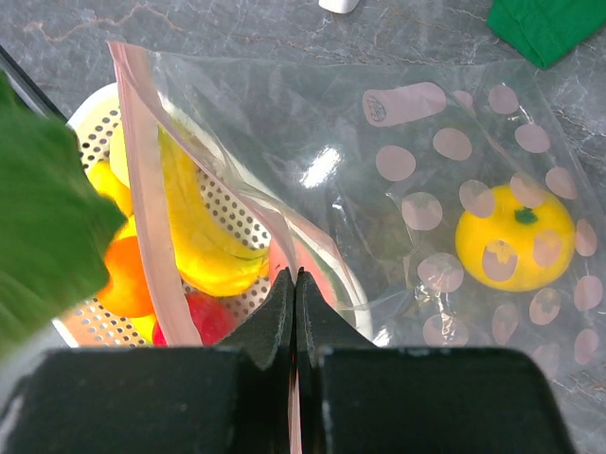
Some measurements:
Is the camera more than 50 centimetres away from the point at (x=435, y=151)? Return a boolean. false
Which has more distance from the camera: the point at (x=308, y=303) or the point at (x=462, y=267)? the point at (x=462, y=267)
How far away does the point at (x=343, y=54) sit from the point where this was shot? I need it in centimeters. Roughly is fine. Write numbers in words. thirty-six centimetres
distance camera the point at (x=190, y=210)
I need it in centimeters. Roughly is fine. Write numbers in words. thirty-five centimetres
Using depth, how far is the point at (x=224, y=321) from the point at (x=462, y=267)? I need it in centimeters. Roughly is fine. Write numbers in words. twenty-three centimetres
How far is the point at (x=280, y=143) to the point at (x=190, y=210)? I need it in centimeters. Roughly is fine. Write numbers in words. eleven centimetres
